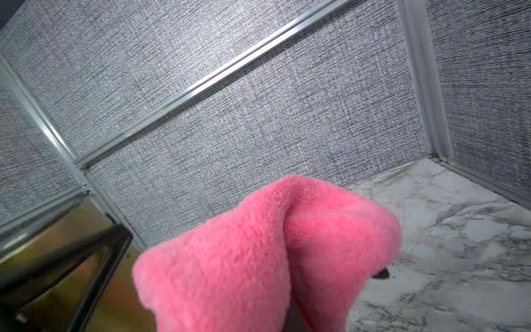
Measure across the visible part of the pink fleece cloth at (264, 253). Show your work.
True span ≈ 10.1 cm
Endpoints: (142, 253), (396, 253)
Span in the image = 396 - 142 = 254 px
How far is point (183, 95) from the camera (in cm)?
59.5
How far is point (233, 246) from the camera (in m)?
0.062
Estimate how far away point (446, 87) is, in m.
0.459
